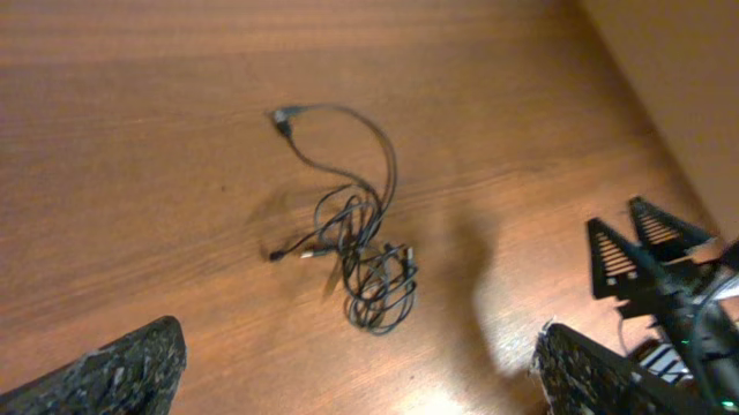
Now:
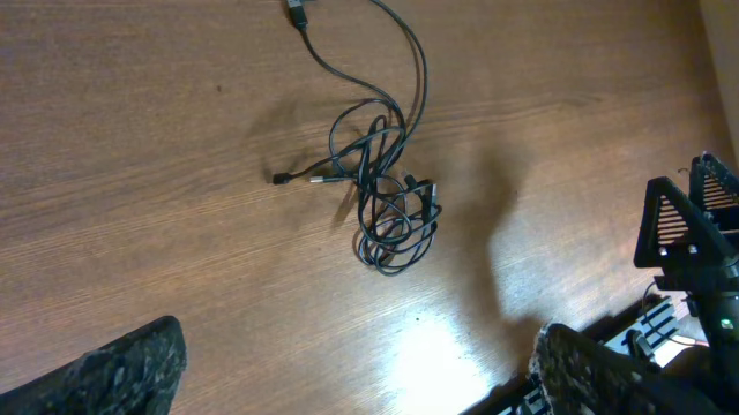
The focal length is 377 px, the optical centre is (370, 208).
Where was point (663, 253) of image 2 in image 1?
[612, 282]
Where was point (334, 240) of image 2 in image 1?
[326, 307]
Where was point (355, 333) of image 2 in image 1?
[353, 395]
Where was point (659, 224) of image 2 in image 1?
[603, 258]
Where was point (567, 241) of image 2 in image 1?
[549, 292]
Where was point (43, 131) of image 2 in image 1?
[84, 234]
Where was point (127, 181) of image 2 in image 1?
[148, 269]
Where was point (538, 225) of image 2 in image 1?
[518, 279]
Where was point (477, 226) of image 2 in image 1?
[458, 284]
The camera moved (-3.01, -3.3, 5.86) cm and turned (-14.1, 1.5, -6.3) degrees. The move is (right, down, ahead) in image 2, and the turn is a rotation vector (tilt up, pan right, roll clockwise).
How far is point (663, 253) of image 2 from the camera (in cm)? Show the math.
Match in image 1: (612, 282)
Lens distortion: small
With the camera's turn undone = (612, 282) rotated by (14.1, -1.5, 6.3) degrees = (588, 212)
Disparity in x = 588 - 663 = -75 px
Pixels from centre = 588 - 370 = 218 px
Depth = (focal length × move right - pixels from centre × move ahead) / disparity = (377 × (-3.01) - 218 × 5.86) / (-75) = (-1134.77 - 1277.48) / (-75) = -2412.25 / (-75) = 32.2 cm
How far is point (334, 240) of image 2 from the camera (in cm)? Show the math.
Match in image 1: (326, 307)
Lens distortion: small
With the camera's turn undone = (326, 307) rotated by (14.1, -1.5, 6.3) degrees = (312, 207)
Disparity in y = 207 - 240 = -33 px
Pixels from centre = 207 - 208 = -1 px
Depth = (focal length × move down - pixels from centre × move ahead) / disparity = (377 × (-3.3) - (-1) × 5.86) / (-33) = (-1244.1 - (-5.86)) / (-33) = -1238.24 / (-33) = 37.5 cm
